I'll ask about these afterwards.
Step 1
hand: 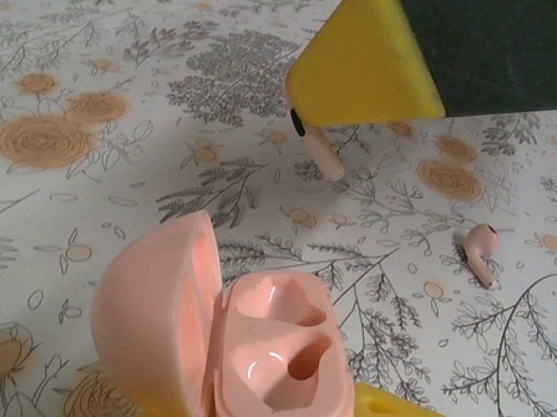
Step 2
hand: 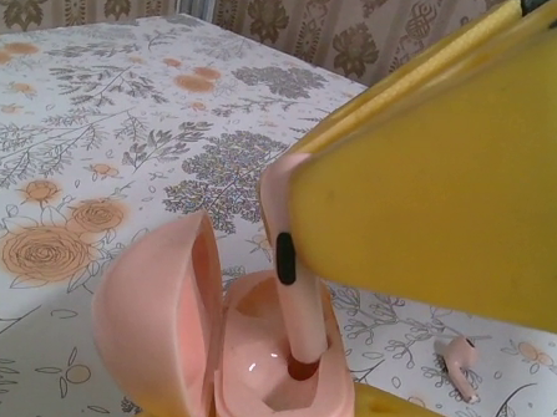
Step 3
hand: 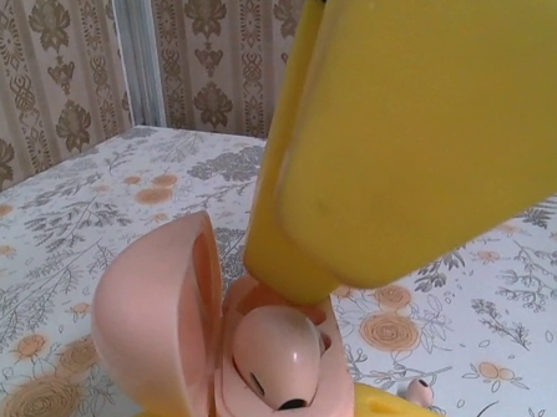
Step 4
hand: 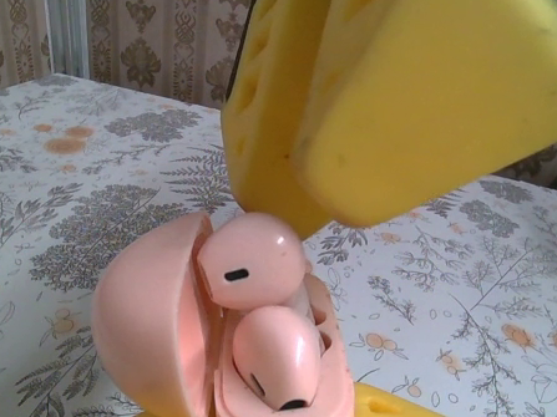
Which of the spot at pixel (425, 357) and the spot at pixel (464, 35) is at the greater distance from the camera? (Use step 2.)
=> The spot at pixel (425, 357)
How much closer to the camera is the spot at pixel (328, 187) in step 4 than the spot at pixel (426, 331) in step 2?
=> 197 millimetres
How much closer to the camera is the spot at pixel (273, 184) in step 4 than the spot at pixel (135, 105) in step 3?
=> 705 millimetres
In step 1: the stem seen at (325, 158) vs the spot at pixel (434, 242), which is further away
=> The spot at pixel (434, 242)
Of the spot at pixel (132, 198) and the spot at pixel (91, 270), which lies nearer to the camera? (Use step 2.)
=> The spot at pixel (91, 270)
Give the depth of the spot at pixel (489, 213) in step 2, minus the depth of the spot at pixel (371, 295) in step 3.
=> -309 millimetres
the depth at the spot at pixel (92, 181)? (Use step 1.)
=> 219 millimetres
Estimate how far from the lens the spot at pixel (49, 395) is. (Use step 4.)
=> 238 millimetres
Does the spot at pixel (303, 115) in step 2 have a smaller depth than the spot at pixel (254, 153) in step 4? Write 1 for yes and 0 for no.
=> 0
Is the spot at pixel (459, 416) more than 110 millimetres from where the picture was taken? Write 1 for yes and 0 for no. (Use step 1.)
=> 1
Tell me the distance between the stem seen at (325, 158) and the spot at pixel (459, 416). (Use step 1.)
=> 104 millimetres
